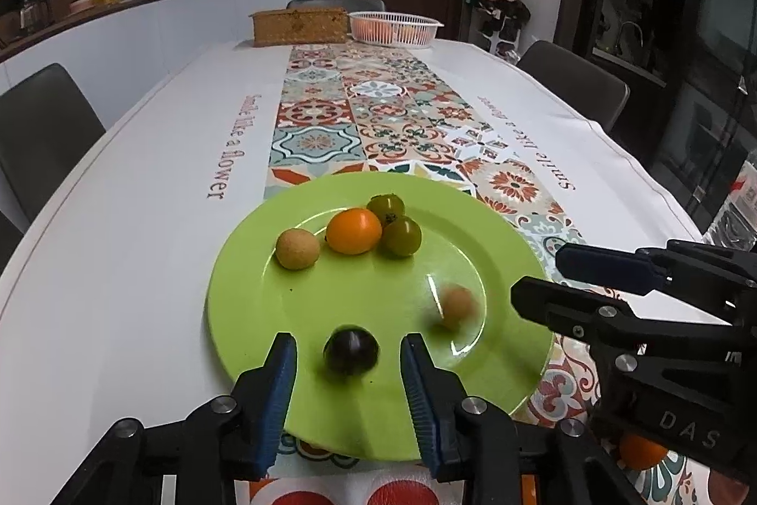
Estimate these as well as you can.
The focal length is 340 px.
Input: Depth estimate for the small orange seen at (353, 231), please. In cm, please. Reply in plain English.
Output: From where the picture was taken, the small orange seen at (353, 231) is about 21.8cm away.
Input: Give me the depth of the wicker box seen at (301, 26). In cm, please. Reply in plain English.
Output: The camera is separated from the wicker box seen at (301, 26) by 73.0cm.
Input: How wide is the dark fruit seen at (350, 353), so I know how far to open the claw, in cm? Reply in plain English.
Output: The width of the dark fruit seen at (350, 353) is 2.7cm.
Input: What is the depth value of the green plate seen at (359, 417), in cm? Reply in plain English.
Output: The camera is separated from the green plate seen at (359, 417) by 14.8cm.
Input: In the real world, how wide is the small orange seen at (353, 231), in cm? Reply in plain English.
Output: From the image, the width of the small orange seen at (353, 231) is estimated at 3.8cm.
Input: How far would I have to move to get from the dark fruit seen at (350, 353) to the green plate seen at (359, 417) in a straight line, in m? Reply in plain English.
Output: Going straight from the dark fruit seen at (350, 353) to the green plate seen at (359, 417) covers 0.032m.
